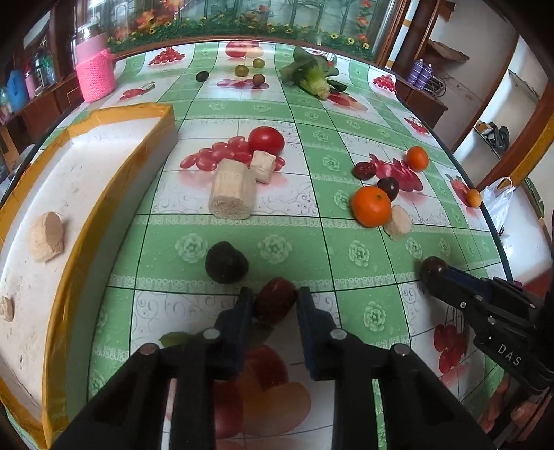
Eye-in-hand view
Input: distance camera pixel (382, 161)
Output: approximately 22.9 centimetres
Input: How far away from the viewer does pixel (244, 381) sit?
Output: approximately 10.1 centimetres
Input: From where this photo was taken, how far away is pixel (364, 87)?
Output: approximately 39.8 centimetres
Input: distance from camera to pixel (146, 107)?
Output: approximately 14.9 centimetres
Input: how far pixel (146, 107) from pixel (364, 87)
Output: approximately 50.0 centimetres
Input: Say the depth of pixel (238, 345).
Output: approximately 7.4 centimetres
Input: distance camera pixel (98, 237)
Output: approximately 9.3 centimetres
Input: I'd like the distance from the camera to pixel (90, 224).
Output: approximately 8.2 centimetres
